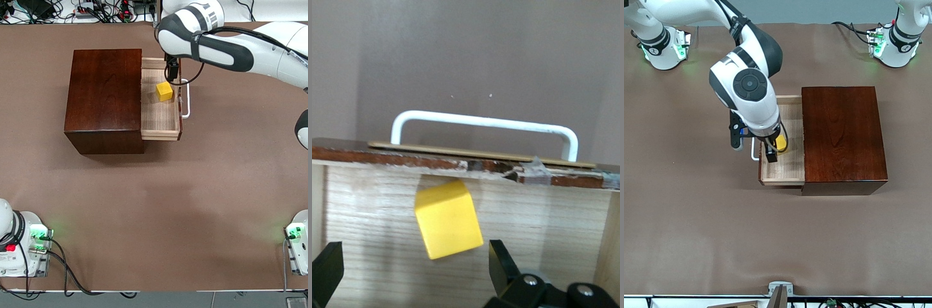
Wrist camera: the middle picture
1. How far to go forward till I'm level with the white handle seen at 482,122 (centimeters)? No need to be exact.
6
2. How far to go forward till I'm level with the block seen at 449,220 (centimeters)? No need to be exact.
4
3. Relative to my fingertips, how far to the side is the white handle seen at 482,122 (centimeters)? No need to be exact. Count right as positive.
+5
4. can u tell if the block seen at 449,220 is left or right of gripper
right
